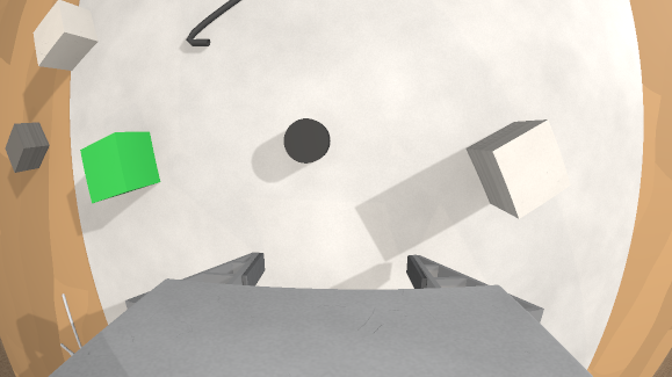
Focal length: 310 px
Q1. Looking at the wrist camera feed, what's the up/down separation between the cap and the gripper's pointing line? A rough figure will do.
A1. That's 60 mm up, gripper frame.

Q2. Looking at the wrist camera feed, what's the up/down separation between the block seen at 120,165 and the gripper's pointing line? A rough figure will do.
A2. That's 54 mm up, gripper frame.

Q3. Looking at the wrist camera feed, what's the up/down separation between the block seen at 27,146 and the gripper's pointing line? A rough figure will do.
A3. That's 75 mm up, gripper frame.

Q4. Looking at the wrist camera feed, what's the up/down separation between the block seen at 520,166 and the gripper's pointing line? A rough figure will do.
A4. That's 52 mm up, gripper frame.

Q5. Looking at the wrist camera feed, what's the up/down separation between the cube seen at 64,36 and the gripper's pointing line? A rough figure will do.
A5. That's 137 mm up, gripper frame.

Q6. Looking at the wrist camera feed, what's the up/down separation between the point at 296,285 and the gripper's pointing line? A rough figure will do.
A6. That's 18 mm down, gripper frame.

Q7. From the jaws, how far left or right is the block seen at 27,146? A rough figure will do.
A7. Maybe 222 mm to the left.

